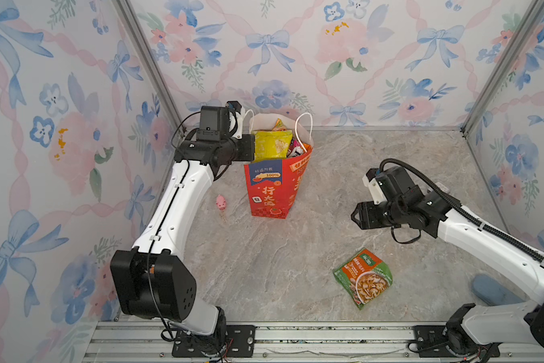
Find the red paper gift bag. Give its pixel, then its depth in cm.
(275, 185), 85.8 cm
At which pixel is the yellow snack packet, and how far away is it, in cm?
(269, 145), 86.5 cm
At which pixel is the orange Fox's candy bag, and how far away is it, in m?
(295, 149), 0.875 m
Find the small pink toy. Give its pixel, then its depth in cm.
(221, 202), 98.7 cm
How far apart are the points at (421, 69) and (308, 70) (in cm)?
40.0
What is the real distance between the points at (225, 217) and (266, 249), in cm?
17.8
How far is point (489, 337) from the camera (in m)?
0.597
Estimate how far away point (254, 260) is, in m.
0.889
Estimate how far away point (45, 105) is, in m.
0.605
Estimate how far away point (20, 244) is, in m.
0.555
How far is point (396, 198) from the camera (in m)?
0.641
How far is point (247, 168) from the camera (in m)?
0.782
